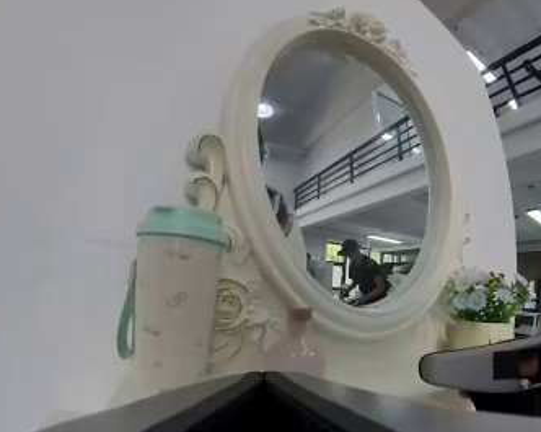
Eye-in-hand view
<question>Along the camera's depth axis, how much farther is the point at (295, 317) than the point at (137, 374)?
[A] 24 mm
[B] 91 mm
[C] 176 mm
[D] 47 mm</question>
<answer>[B]</answer>
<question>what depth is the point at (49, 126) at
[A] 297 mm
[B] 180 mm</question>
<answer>[A]</answer>
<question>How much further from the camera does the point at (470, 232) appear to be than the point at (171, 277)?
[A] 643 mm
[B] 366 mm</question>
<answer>[B]</answer>
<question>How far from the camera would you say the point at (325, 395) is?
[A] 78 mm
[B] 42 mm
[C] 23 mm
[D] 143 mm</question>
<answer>[A]</answer>
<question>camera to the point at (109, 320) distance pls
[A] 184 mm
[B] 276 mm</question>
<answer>[B]</answer>
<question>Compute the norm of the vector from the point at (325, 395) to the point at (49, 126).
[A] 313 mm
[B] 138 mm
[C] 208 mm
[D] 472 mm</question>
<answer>[D]</answer>
